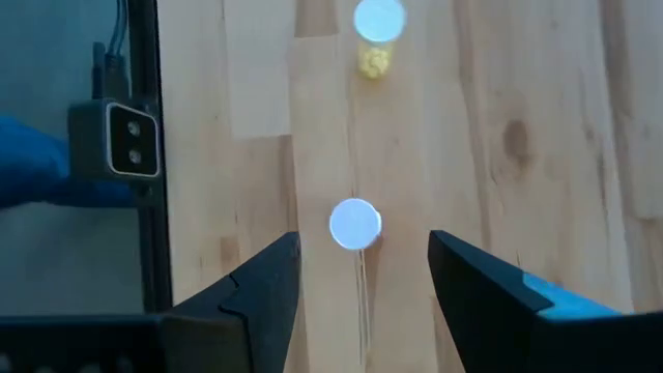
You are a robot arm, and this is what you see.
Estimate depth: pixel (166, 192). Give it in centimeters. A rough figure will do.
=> 25 centimeters
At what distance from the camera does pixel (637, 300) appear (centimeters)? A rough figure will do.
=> 22 centimeters
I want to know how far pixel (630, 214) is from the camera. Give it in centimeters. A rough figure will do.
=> 23 centimeters
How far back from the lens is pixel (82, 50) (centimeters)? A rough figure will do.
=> 79 centimeters
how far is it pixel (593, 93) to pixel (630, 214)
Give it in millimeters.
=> 87 millimeters
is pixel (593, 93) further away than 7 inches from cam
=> yep
